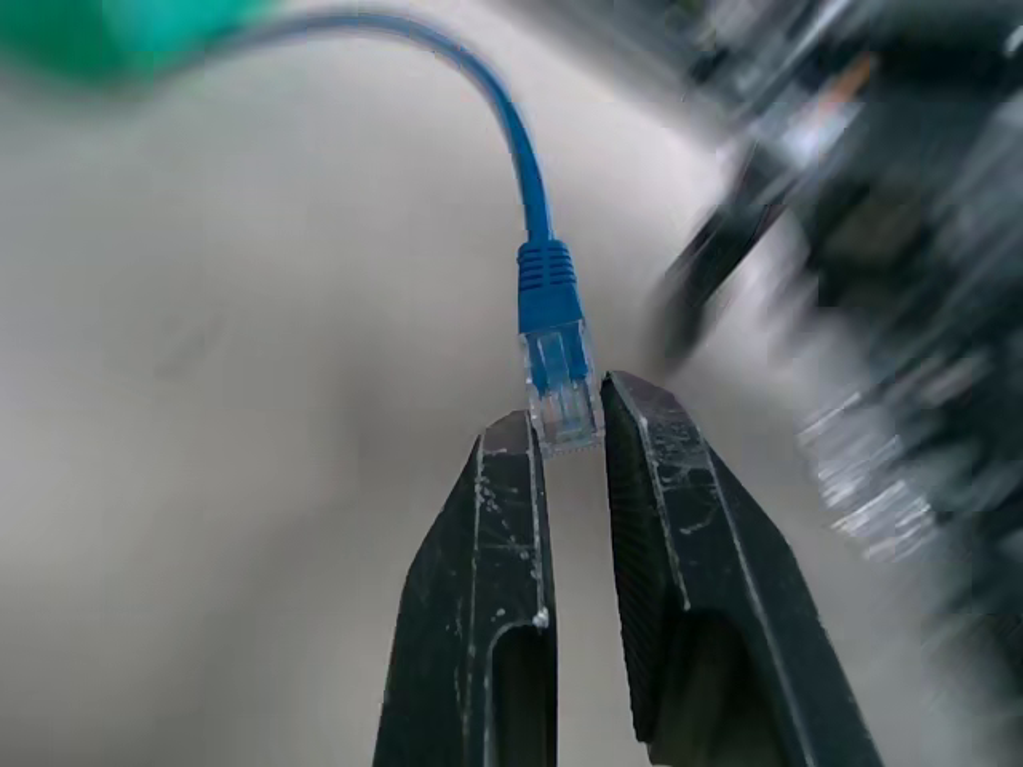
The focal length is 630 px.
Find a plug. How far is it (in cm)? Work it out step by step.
Position in the image: (566, 414)
Endpoints: (525, 352), (588, 341)
Size in the image = √((588 - 525)² + (352 - 341)²) = 64 px
Actual size ≈ 1.0 cm
Distance from the camera = focal length · actual size / size in the image = 630 · 1.0 / 64 = 9.8 cm
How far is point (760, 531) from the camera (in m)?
0.064
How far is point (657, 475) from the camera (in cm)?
6.9
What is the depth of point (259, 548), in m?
0.113
